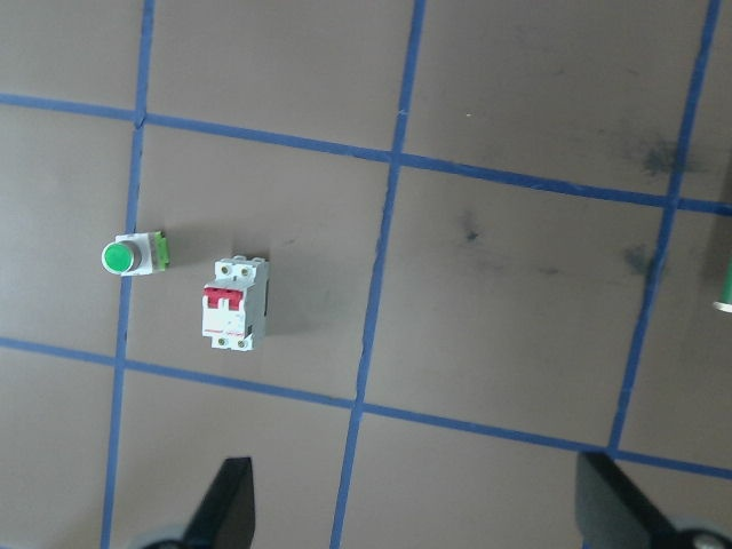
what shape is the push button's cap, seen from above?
round

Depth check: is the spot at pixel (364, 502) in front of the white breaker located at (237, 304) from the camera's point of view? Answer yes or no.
no

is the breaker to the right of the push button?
Yes, the breaker is to the right of the push button.

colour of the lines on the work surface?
blue

